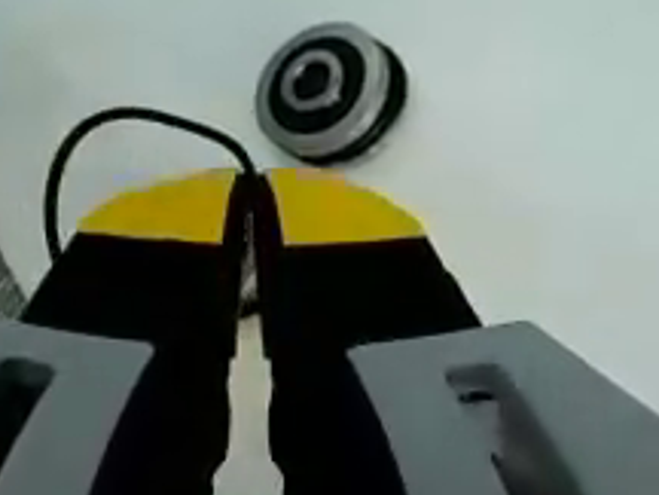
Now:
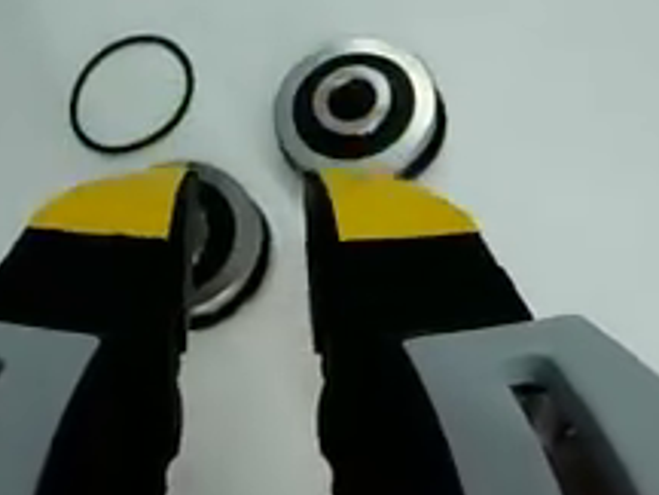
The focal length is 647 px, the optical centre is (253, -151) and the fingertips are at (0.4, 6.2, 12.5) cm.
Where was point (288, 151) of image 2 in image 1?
[270, 136]
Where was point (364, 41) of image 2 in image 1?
[318, 28]
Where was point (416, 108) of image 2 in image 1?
[366, 74]
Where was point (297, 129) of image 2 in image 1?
[274, 116]
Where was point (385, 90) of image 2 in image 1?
[338, 65]
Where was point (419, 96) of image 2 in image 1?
[369, 63]
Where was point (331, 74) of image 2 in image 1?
[292, 64]
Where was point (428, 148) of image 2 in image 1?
[386, 106]
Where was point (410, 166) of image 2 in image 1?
[377, 120]
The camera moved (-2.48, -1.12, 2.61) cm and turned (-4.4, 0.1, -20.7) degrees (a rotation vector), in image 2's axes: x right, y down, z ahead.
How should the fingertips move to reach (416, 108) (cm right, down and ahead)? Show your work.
In image 1: (366, 74)
Lens distortion: too large to triangulate
Depth: about 14.6 cm
Right of the camera: about 4.0 cm
Down from the camera: about 6.3 cm
From the fingertips = (right, down, depth) - fingertips = (4.0, 6.3, 14.6) - (0.4, 6.2, 12.5) = (3.6, 0.1, 2.1) cm
Between the fingers? no
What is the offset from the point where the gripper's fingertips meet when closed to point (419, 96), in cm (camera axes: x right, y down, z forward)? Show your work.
In image 1: (369, 63)
Lens distortion: too large to triangulate
Depth: about 14.8 cm
Right of the camera: about 4.1 cm
Down from the camera: about 6.1 cm
From the fingertips = (right, down, depth) - fingertips = (4.1, 6.1, 14.8) - (0.4, 6.2, 12.5) = (3.7, -0.1, 2.3) cm
Between the fingers? no
